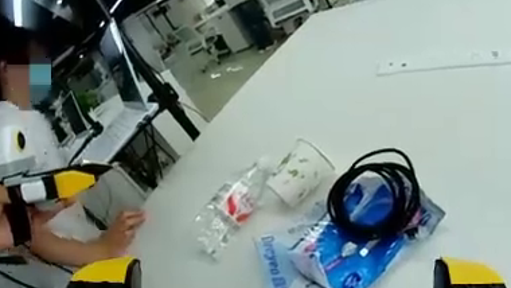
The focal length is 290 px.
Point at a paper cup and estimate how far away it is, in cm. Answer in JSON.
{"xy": [307, 164], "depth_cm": 37.3}
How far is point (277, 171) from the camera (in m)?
0.387
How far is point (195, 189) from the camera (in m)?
0.561
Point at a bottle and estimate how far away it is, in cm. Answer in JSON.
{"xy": [234, 201], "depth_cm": 40.0}
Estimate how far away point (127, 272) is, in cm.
8.6
